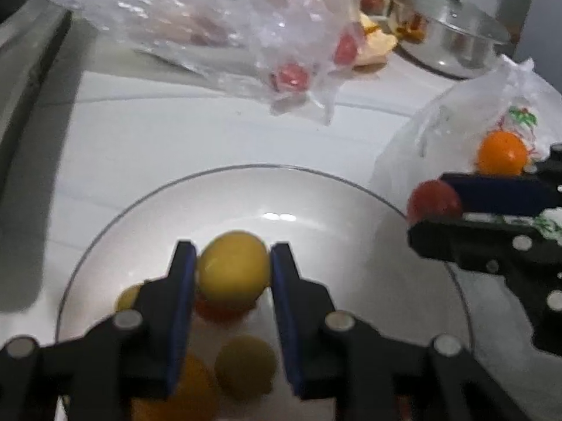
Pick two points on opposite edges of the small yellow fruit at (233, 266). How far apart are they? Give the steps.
True size ≈ 2.6 cm
Edge pixels: (233, 231), (233, 309)
Apparent size = 309 - 231 = 78 px
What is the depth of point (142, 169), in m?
0.232
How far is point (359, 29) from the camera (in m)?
0.317
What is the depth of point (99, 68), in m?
0.331
